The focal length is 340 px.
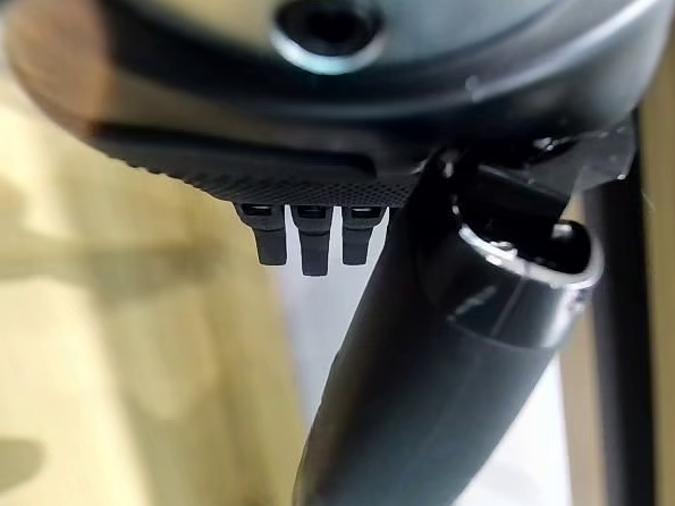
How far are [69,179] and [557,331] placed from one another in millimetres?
277

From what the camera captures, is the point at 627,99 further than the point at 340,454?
No

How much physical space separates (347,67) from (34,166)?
0.813 feet

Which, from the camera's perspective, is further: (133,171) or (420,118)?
(133,171)

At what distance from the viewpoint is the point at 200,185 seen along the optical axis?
2.69 inches

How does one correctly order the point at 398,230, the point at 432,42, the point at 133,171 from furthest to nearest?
the point at 133,171
the point at 398,230
the point at 432,42

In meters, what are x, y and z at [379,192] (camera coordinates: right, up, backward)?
(0.008, 0.012, -0.069)

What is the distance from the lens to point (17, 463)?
18.2 cm

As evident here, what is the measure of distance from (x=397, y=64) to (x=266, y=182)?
31mm

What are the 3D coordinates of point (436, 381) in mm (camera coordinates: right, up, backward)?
(18, -24, -62)

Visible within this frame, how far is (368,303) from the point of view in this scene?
0.076 metres

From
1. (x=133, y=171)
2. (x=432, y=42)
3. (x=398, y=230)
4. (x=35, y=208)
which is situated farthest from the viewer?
(x=133, y=171)

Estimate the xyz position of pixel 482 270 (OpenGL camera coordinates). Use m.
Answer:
(0.022, -0.003, -0.052)

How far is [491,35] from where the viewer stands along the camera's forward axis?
4.1 cm

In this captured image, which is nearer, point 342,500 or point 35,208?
point 342,500

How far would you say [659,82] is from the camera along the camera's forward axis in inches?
5.72

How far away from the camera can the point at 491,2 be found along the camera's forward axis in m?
0.038

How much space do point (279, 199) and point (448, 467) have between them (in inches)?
2.74

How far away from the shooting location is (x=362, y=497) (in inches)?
3.27

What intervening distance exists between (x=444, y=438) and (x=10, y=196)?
0.836 feet

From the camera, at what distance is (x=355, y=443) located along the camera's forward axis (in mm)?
79

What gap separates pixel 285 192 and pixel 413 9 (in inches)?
1.56

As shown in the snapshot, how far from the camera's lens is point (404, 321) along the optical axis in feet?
0.208
